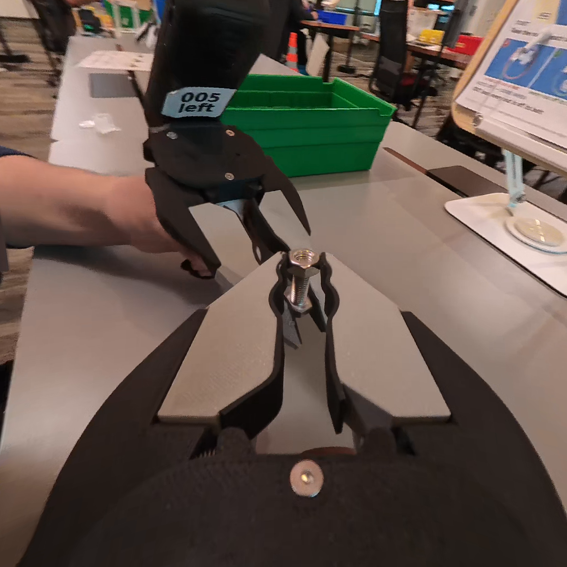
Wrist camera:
**Question:** how far between the spot at pixel [157, 526] and the spot at pixel [540, 428]
I need it in centimeters.
**Answer:** 27.1 cm.

**Question:** From the camera, how far is the spot at pixel [262, 422] in centimeters?
**Answer:** 7.3 cm.

**Question:** What's the depth to the spot at pixel [540, 428] in centimeters?
**Answer:** 19.9 cm.

**Question:** I want to know how far the spot at pixel [557, 189] is from the camera. I need it in centimeters.
**Answer:** 214.9 cm.

